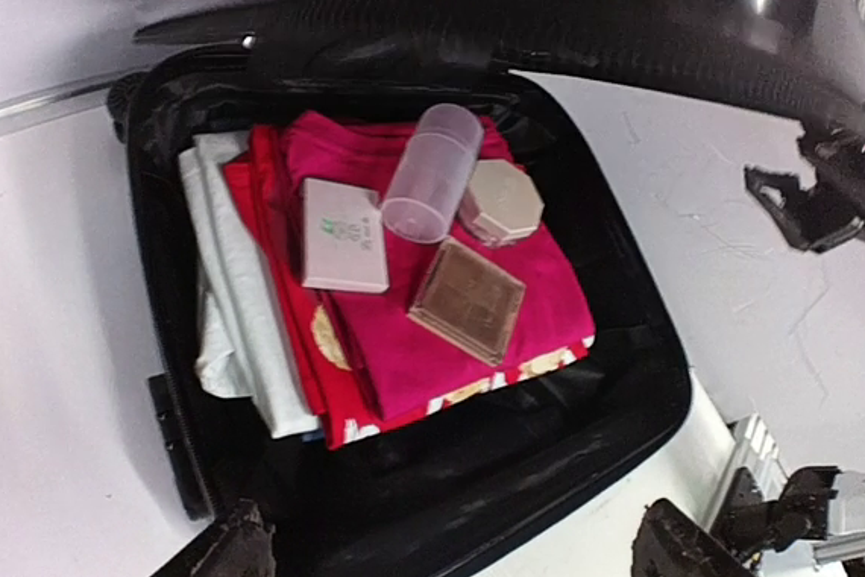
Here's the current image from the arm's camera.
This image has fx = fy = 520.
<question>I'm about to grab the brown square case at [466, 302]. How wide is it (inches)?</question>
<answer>I'd put it at 2.6 inches.</answer>
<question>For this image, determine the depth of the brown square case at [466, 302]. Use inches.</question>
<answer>Approximately 13.2 inches.</answer>
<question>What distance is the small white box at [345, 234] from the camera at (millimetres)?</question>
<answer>316 millimetres, roughly.</answer>
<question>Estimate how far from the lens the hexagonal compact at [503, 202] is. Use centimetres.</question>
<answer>I'd say 38.1 centimetres.</answer>
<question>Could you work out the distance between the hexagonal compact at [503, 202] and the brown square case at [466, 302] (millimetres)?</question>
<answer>~88 millimetres</answer>
